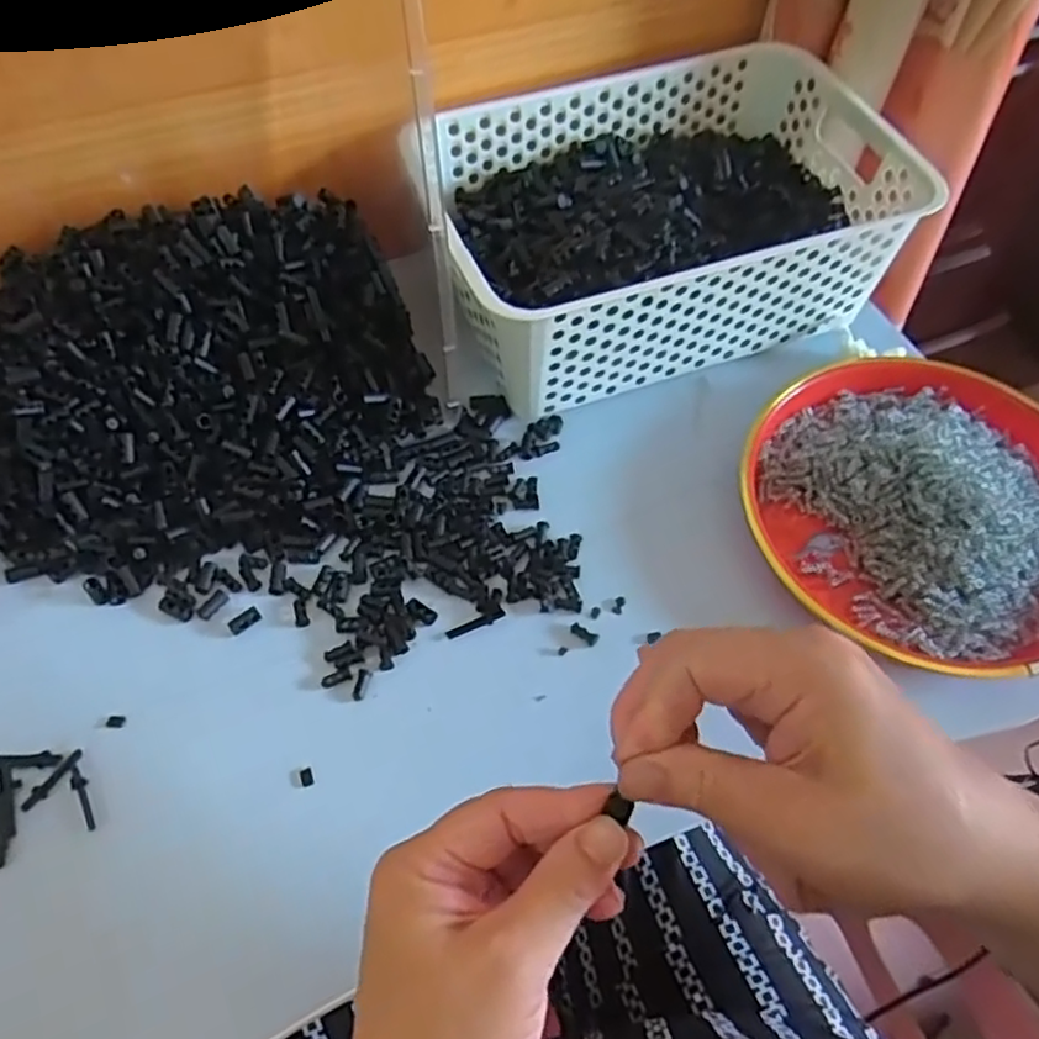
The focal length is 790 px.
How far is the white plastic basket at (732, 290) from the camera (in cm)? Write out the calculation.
Opposite edges: (458, 304), (930, 161)
True size ≈ 34.6 cm
Apparent size = √((930 - 458)² + (304 - 161)²) = 493 px
Distance from the camera = focal length · true size / apparent size = 790 · 34.6 / 493 = 55.4 cm
